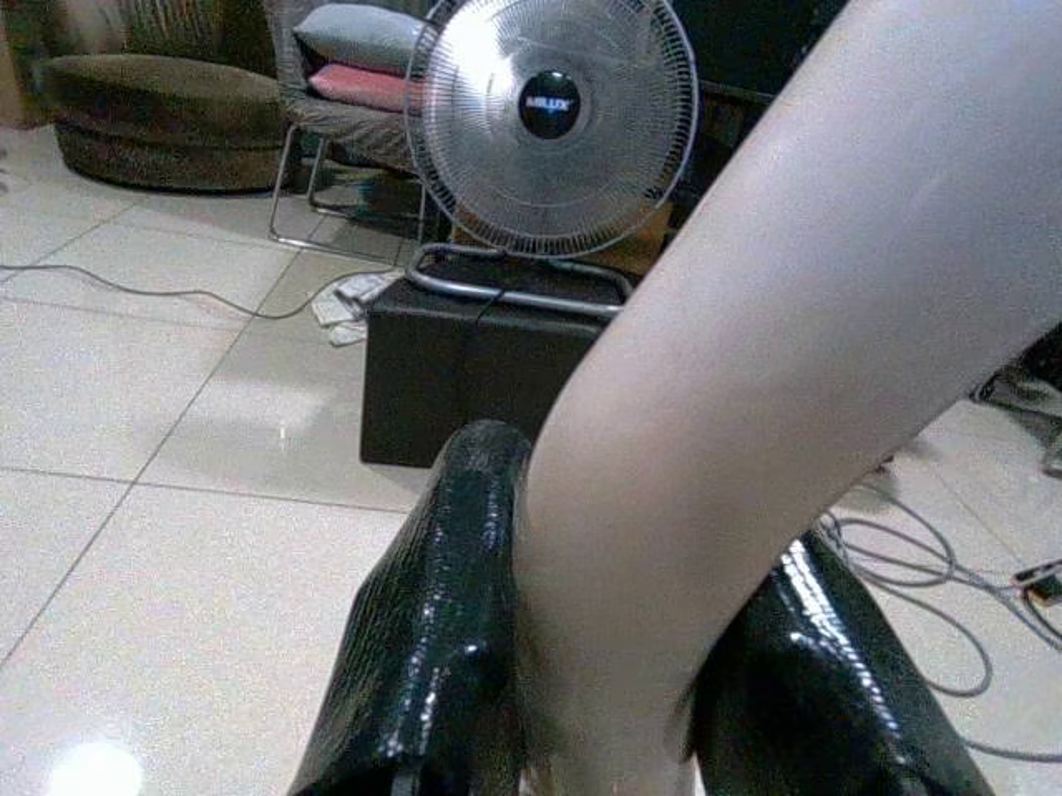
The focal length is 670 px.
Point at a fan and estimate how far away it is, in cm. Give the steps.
Pixel: (548, 103)
Endpoints: (412, 157), (686, 157)
Span in the image = 686 - 412 = 274 px
Real span ≈ 40.5 cm
Distance from the camera = focal length × real span / span in the image = 670 × 40.5 / 274 = 99.0 cm
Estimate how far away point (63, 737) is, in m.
0.68
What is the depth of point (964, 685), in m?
0.95
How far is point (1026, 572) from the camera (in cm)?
118.4
